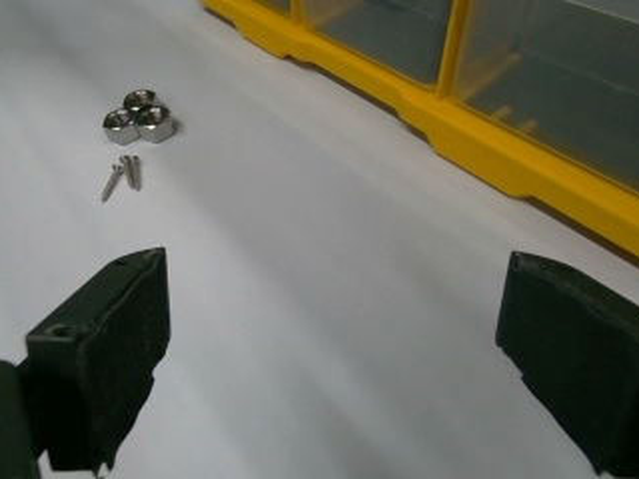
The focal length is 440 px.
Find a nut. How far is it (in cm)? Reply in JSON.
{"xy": [154, 122], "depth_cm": 26.4}
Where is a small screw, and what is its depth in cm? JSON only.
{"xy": [116, 166], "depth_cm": 25.7}
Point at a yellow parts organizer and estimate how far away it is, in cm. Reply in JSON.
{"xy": [554, 90], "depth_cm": 18.5}
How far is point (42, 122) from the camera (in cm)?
30.1
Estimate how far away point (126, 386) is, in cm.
7.5
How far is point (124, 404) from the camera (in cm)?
7.4
